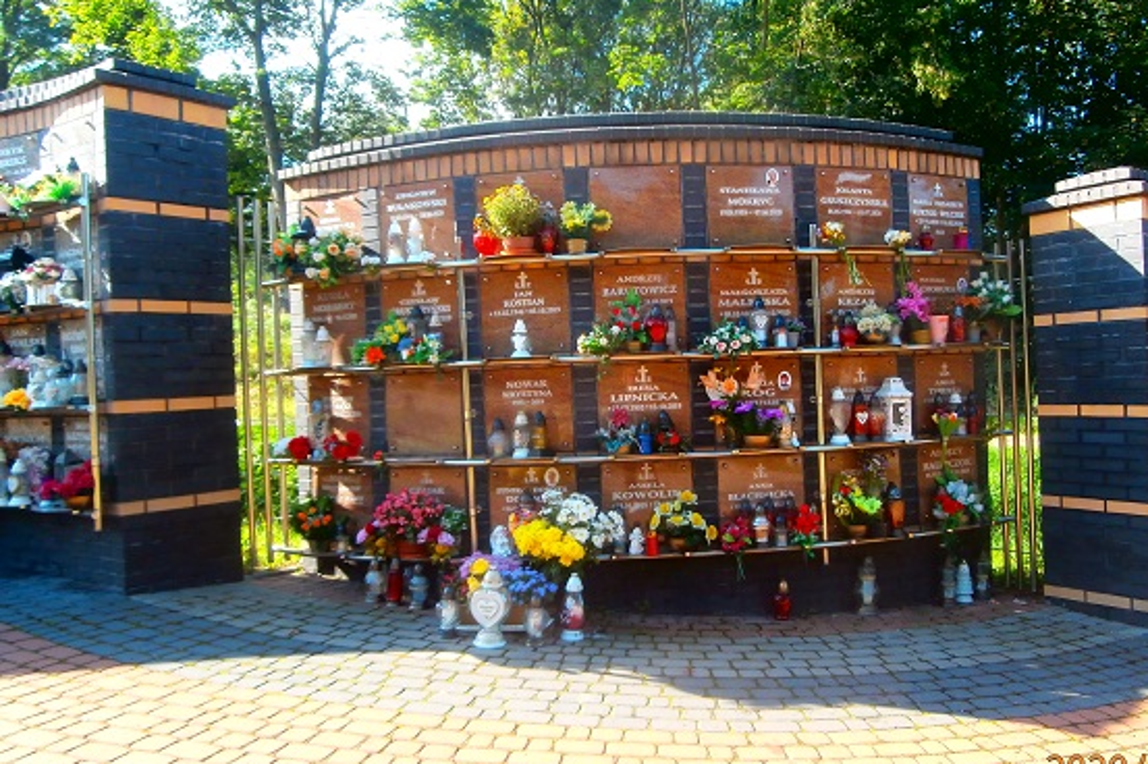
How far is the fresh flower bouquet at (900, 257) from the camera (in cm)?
533.4
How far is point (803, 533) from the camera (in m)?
5.059
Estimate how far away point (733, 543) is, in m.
4.904
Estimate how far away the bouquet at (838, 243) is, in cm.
518.6
